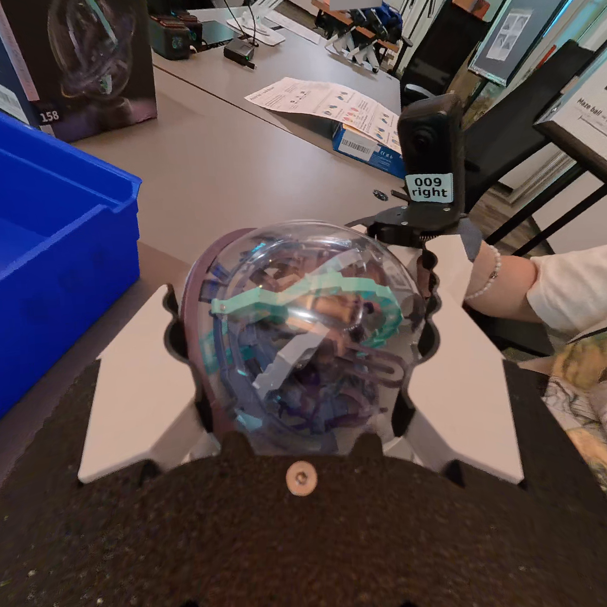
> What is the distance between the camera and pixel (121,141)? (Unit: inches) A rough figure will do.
~14 inches
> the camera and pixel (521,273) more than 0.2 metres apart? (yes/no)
yes
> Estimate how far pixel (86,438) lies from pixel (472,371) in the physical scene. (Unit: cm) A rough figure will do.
~11 centimetres
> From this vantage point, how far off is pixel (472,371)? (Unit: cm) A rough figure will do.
~8 centimetres
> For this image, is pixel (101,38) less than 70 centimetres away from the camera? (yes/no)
yes
